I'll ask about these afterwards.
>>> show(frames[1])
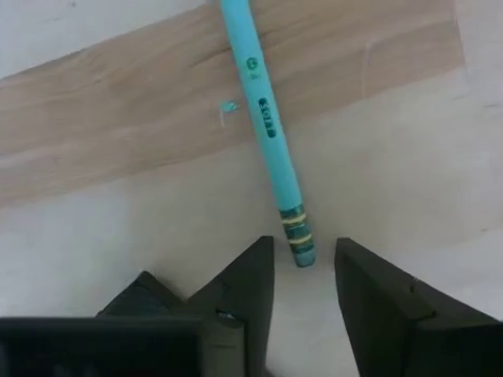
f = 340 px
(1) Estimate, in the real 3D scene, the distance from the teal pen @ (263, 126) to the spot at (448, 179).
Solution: 5.3 centimeters.
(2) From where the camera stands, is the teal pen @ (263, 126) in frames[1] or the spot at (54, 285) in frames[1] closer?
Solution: The teal pen @ (263, 126) in frames[1].
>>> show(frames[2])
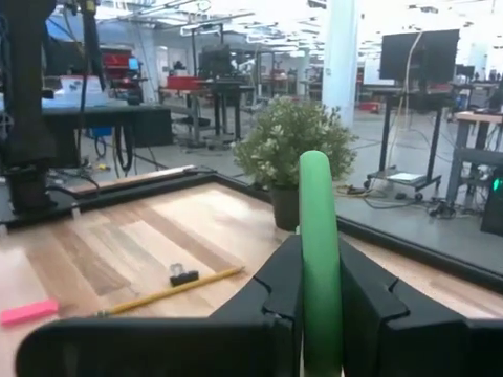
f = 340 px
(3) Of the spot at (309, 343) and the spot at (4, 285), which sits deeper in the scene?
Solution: The spot at (4, 285).
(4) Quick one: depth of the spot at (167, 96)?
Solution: 527.7 centimeters.
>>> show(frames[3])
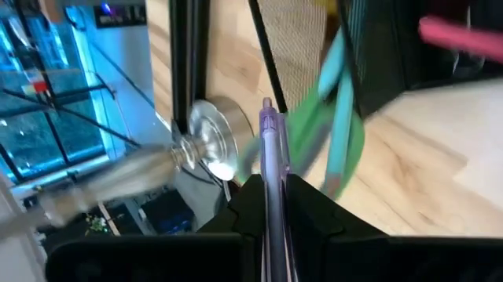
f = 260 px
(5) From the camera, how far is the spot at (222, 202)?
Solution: 44.9 centimeters.
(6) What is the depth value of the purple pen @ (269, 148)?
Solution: 11.4 centimeters.
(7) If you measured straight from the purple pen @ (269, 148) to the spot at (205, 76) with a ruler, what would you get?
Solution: 31.8 centimeters.
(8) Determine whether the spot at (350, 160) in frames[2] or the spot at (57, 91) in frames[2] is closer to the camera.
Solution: The spot at (350, 160) in frames[2].
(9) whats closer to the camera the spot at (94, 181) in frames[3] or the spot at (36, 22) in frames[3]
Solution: The spot at (94, 181) in frames[3].
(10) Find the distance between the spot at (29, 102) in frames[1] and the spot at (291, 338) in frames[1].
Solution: 10.5 centimeters.
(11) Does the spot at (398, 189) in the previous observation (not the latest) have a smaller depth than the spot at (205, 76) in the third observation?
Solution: No.
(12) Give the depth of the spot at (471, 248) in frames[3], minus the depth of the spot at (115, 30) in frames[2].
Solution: -474.2 centimeters.
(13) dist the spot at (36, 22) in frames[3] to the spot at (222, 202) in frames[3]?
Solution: 414.7 centimeters.
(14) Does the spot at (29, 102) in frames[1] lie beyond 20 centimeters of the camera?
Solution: No.
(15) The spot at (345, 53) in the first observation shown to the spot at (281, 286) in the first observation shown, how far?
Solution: 6.9 centimeters.
